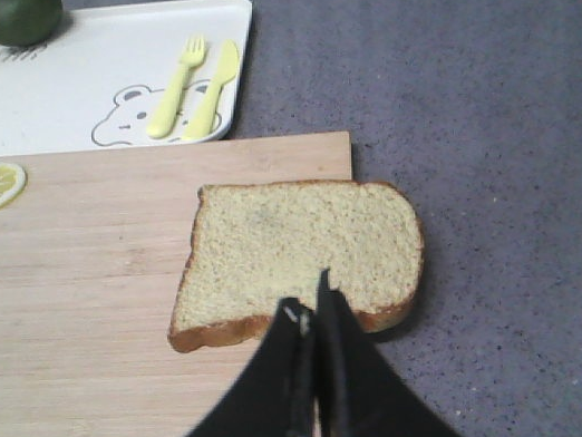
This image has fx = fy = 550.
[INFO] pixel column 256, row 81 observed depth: 516 millimetres
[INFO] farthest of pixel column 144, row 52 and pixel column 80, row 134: pixel column 144, row 52
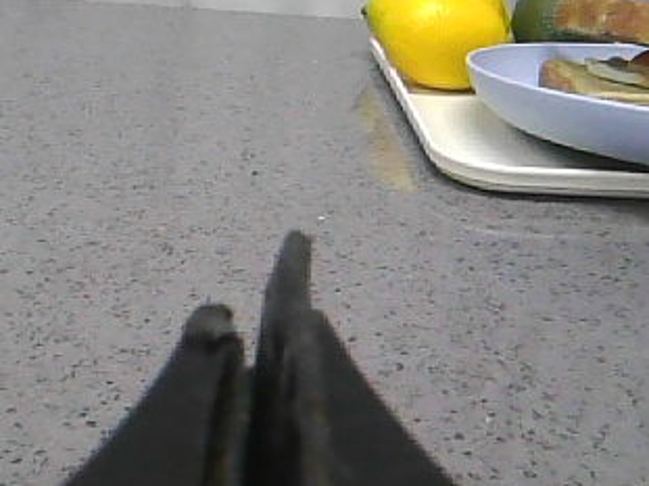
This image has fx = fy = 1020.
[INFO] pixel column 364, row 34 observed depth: 734 millimetres
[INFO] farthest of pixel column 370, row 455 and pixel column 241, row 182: pixel column 241, row 182
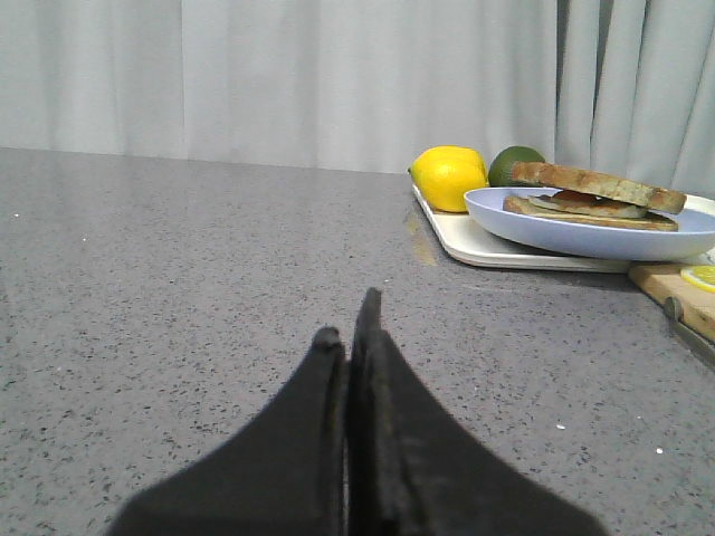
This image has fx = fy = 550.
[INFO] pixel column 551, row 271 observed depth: 460 millimetres
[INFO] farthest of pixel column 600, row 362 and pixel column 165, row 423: pixel column 600, row 362
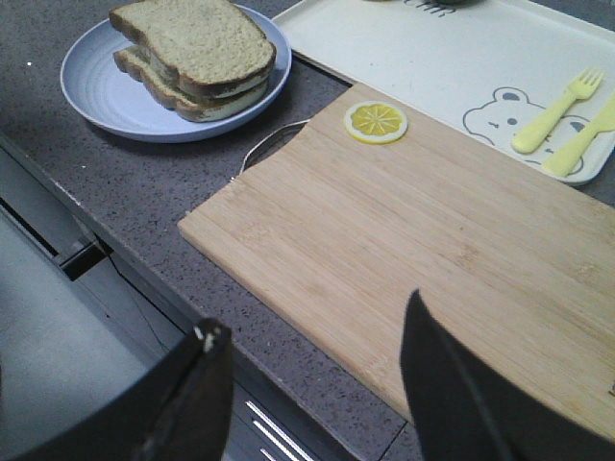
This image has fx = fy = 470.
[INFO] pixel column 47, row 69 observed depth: 514 millimetres
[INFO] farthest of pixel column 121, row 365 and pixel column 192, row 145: pixel column 121, row 365
